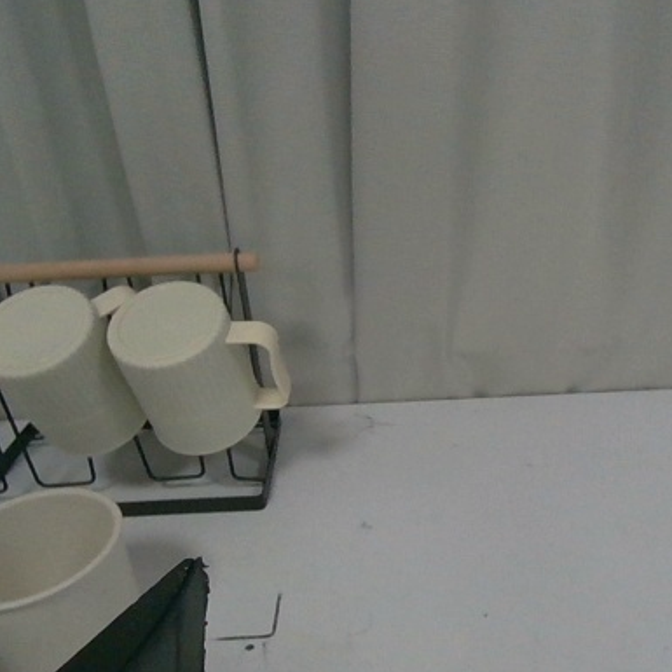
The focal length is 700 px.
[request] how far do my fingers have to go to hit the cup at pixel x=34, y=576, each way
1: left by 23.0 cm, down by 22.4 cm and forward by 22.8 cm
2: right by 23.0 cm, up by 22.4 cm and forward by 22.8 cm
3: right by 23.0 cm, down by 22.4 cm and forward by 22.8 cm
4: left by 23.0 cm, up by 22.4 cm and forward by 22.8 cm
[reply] 1
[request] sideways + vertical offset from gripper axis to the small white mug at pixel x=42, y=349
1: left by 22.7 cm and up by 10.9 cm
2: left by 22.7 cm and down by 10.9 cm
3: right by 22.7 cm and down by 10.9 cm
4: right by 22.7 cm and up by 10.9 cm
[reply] 2
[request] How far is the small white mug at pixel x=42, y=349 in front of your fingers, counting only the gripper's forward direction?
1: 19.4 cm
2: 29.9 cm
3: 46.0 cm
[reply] 2
